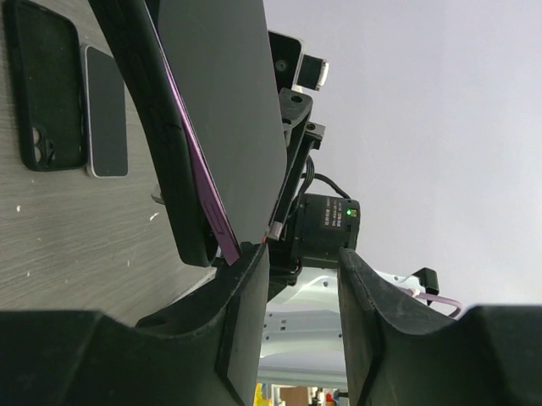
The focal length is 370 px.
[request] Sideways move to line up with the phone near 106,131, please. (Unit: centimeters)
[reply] Taken left-right from the claw, the phone near 106,131 is located 23.4 centimeters left.
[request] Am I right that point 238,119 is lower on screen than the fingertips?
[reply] No.
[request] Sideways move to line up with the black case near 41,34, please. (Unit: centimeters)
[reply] Taken left-right from the claw, the black case near 41,34 is located 24.5 centimeters left.
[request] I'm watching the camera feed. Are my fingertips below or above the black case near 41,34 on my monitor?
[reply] In the camera image, the fingertips are below the black case near 41,34.
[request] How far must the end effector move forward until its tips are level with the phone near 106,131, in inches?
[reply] The along-axis distance from the fingertips to the phone near 106,131 works out to 10.3 inches.
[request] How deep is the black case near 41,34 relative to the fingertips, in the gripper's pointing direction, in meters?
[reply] Along the gripper's pointing direction, the black case near 41,34 lies ahead of the fingertips by 0.258 meters.
